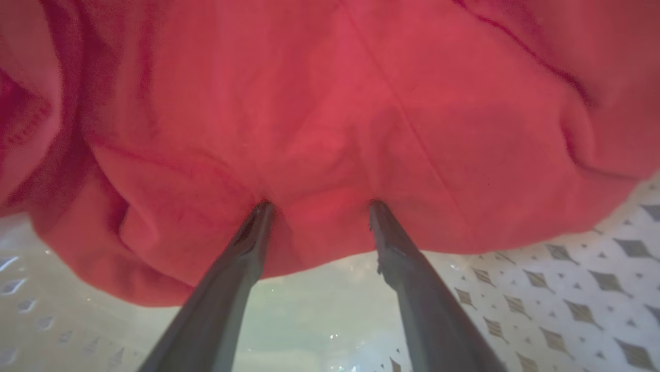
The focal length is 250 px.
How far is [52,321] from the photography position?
0.107 metres

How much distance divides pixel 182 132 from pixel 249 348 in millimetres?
111

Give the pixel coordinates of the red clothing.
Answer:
(331,104)

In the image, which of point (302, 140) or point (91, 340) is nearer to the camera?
point (302, 140)

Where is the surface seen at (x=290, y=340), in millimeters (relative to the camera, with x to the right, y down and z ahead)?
(-19, 82, 127)

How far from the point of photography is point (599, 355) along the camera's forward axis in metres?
0.071

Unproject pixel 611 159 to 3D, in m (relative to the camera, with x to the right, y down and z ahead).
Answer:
(0.098, -0.006, 0.082)

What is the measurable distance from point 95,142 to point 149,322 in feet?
0.306

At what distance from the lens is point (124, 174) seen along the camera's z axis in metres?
0.088

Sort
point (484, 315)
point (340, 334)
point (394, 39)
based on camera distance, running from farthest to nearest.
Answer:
point (340, 334), point (484, 315), point (394, 39)

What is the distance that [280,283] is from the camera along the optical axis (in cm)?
11.9

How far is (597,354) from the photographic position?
0.072 meters

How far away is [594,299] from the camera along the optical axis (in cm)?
7.9

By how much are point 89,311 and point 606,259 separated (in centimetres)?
21.5

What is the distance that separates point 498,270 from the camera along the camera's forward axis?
111 mm

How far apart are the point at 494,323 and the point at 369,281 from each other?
0.054 metres

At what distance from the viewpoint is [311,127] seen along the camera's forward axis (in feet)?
0.295

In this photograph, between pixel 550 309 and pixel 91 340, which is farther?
pixel 91 340
